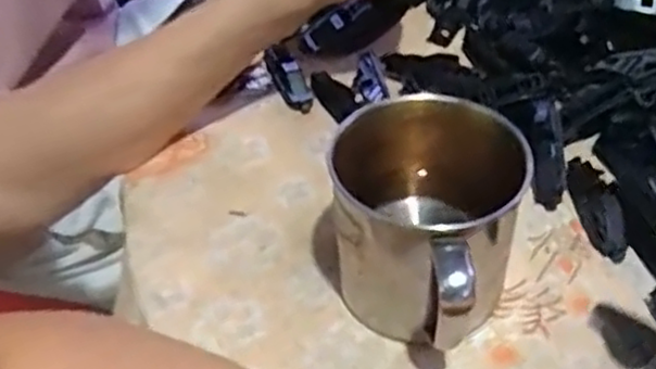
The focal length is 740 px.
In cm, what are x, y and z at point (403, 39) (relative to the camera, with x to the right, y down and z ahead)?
(6.2, -11.7, 60.2)

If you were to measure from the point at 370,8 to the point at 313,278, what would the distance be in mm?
283

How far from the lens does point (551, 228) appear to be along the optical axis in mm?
432

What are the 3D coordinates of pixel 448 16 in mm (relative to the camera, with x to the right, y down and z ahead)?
(99, -137, 606)

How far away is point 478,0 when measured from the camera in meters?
0.604

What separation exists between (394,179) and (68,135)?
0.196 m

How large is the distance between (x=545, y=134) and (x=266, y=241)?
0.607ft

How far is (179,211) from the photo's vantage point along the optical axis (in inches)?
17.85

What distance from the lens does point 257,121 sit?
0.518 metres

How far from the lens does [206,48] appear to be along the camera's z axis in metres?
0.466

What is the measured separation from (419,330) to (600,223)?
0.137 m

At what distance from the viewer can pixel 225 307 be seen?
39.2 centimetres

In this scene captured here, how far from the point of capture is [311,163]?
47.8 centimetres

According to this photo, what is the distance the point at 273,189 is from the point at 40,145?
0.448 ft

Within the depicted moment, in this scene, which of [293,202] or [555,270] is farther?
[293,202]

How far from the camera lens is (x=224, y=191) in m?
0.464

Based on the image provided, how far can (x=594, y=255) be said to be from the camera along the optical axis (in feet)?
1.357

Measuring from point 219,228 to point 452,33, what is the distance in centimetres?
27.0

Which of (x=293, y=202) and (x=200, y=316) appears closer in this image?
(x=200, y=316)

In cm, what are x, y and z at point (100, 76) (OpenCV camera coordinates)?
(-13.3, -6.4, 46.7)
